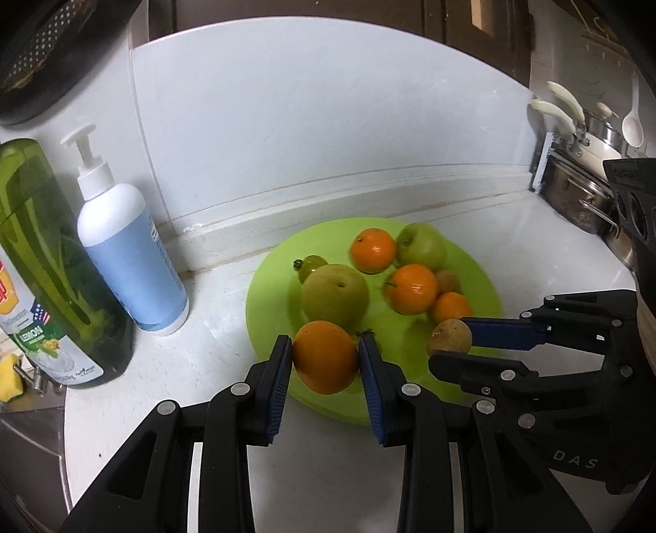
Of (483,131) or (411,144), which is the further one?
(483,131)

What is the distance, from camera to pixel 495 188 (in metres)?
0.384

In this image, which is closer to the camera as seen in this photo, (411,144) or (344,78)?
(344,78)

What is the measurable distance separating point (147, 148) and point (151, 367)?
0.640 ft

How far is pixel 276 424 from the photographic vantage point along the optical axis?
0.074 m

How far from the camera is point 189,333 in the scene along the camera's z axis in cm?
19.8

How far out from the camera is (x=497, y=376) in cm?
8.8

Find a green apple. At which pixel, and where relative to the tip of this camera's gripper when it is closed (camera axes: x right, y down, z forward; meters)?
(422, 246), offset (0.085, -0.062, 0.075)

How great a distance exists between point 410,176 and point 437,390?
271mm

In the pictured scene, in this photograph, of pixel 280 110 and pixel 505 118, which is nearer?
pixel 280 110

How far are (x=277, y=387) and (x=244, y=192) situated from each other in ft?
0.699

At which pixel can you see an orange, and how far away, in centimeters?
[326, 357], 10.9 centimeters

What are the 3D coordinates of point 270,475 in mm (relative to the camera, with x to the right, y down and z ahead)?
(-34, 122, 119)

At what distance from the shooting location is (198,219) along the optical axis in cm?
23.4

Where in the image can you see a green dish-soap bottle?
[49, 263]

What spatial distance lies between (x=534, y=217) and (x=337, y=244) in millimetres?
404

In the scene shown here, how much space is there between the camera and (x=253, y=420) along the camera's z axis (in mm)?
68

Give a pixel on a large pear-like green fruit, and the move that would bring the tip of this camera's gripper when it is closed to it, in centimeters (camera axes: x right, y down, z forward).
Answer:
(334, 297), offset (0.7, -2.2, 3.3)

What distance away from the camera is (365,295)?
0.173 metres

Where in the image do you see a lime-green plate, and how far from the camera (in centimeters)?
[484, 287], 20.2 centimeters

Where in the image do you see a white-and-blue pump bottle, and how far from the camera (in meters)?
(127, 258), 0.134 meters

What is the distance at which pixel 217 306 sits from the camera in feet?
0.722

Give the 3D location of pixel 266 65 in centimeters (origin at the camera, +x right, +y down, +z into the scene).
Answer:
(-5.2, -19.0, 16.0)
